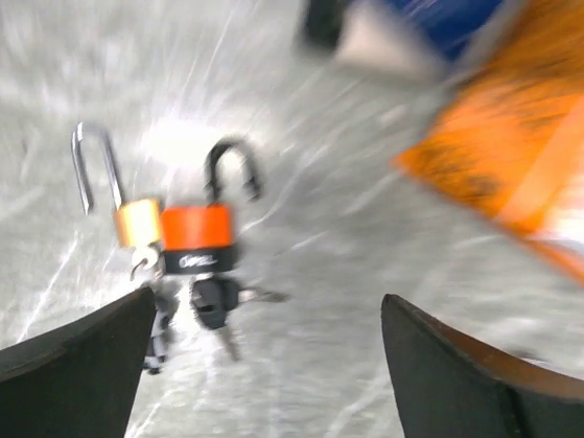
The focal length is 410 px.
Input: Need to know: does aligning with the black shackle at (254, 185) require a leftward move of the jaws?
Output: Yes
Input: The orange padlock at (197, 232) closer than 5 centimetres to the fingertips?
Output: No
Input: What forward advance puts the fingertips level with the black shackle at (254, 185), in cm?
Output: Along the tool axis, the black shackle at (254, 185) sits beyond the tool tip by 12.6 centimetres.
